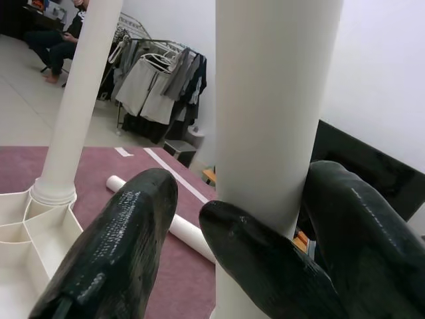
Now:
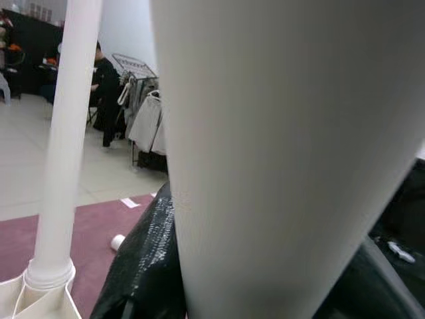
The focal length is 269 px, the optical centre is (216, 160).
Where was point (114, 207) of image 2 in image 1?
[109, 152]
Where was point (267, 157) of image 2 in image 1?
out of view
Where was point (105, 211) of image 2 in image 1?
[99, 154]
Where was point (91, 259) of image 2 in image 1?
[88, 191]
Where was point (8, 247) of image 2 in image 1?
[10, 169]
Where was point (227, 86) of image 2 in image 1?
out of view
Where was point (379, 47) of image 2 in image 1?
out of view
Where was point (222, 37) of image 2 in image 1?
out of view
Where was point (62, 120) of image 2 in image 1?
[87, 46]
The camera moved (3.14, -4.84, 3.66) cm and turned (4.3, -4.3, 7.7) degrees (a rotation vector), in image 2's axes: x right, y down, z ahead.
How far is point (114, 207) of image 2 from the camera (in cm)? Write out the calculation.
Same point in image 1: (109, 152)
Lens distortion: small
Corrected for the turn = (109, 152) rotated by (-4.3, 4.3, -7.7) degrees = (133, 185)
Parallax in y = 185 − 207 = -22 px
Pixels from centre = 185 − 160 = 25 px
Depth = (focal length × move down − pixels from centre × move ahead) / parallax = (269 × (-4.84) − 25 × 3.66) / (-22) = (-1301.96 − 91.5) / (-22) = -1393.46 / (-22) = 63.3 cm
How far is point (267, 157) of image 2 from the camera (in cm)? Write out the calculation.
Same point in image 1: out of view, so can't triangulate
Depth ≈ 4.4 cm
